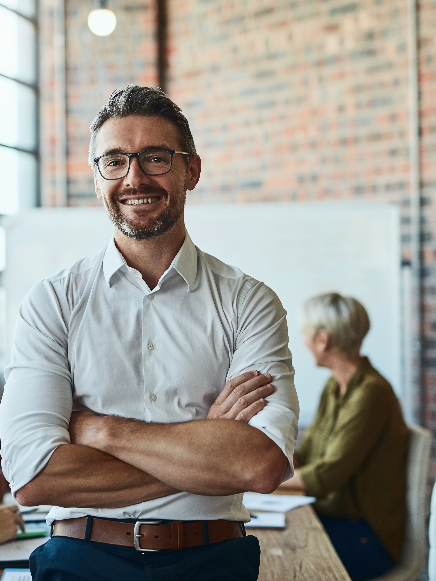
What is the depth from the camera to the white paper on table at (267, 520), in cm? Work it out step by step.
Opposite edges: (245, 523), (285, 523)
Physical size across the line of sight ≈ 12.0 cm
Apparent size = 285 - 245 = 40 px
Focal length ≈ 680 px
Depth = focal length * physical size / apparent size = 680 * 12.0 / 40 = 204.0 cm
